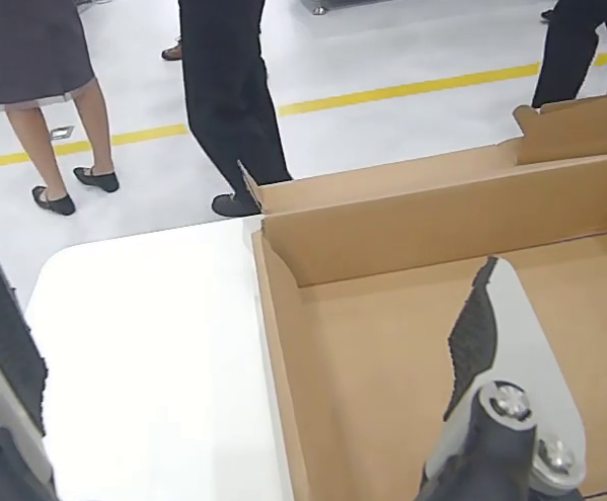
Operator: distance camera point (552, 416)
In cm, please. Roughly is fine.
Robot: I'd estimate 9 cm.
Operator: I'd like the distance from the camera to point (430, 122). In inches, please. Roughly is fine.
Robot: Approximately 77 in.
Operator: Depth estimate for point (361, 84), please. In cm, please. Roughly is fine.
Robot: 223 cm, roughly.
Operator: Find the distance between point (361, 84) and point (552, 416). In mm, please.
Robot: I get 2288 mm.
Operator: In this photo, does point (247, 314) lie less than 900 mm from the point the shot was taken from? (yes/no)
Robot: yes
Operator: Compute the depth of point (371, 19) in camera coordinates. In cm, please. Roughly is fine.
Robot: It's about 276 cm away.
